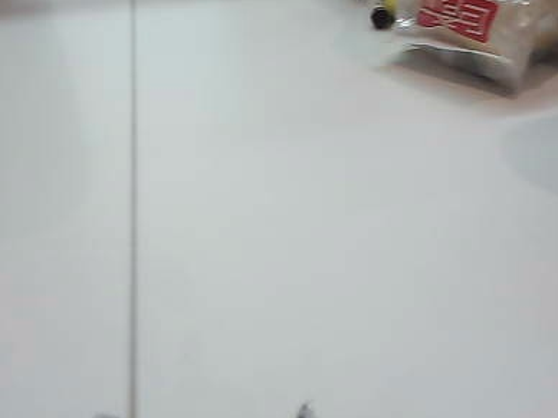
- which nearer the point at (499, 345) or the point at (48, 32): The point at (499, 345).
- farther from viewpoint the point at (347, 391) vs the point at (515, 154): The point at (515, 154).
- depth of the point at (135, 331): 29.7 cm.
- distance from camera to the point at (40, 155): 42.5 cm.
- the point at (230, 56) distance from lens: 53.8 cm.
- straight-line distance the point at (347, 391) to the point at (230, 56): 34.5 cm.
